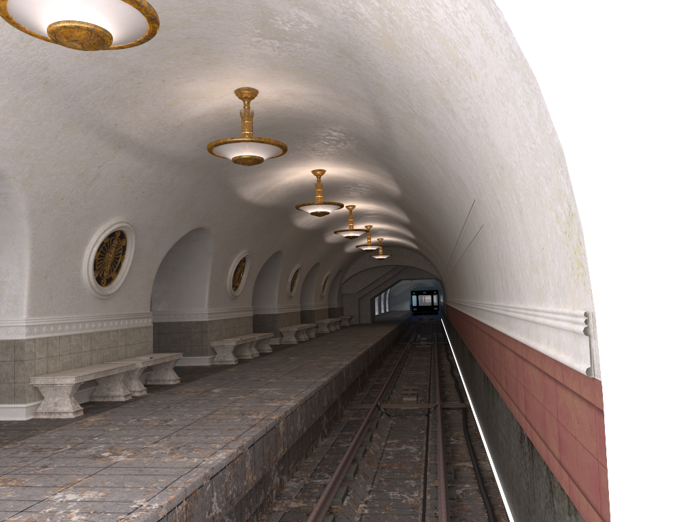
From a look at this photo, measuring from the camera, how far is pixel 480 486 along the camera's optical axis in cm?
717

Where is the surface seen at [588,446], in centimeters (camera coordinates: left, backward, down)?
(-102, -255, 78)

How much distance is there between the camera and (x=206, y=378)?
10.9 meters

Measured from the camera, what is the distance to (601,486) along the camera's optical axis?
7.81 ft

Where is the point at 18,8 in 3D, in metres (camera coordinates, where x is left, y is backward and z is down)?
(2.08, -3.79, -1.59)

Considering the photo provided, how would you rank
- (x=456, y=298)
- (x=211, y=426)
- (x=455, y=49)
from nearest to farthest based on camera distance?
(x=455, y=49) < (x=211, y=426) < (x=456, y=298)

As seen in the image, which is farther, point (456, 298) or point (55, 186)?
point (456, 298)

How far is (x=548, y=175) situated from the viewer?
8.93ft

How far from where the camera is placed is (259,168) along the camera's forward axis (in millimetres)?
11358

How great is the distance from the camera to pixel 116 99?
271 inches

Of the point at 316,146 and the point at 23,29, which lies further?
the point at 316,146

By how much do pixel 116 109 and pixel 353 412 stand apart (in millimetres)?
7899

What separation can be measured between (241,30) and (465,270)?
575cm

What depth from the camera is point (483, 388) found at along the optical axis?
963cm

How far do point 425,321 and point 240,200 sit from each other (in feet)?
101

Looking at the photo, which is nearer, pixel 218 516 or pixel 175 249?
pixel 218 516

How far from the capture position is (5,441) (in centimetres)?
613

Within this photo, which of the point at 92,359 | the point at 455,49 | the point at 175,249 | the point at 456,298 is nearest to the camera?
the point at 455,49

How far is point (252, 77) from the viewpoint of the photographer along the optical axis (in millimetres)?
7185

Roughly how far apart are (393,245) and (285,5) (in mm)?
25557

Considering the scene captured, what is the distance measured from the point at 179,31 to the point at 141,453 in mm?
4023

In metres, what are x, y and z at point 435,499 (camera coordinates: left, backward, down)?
(-0.97, -6.73, 2.67)

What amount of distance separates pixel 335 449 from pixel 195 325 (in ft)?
17.2
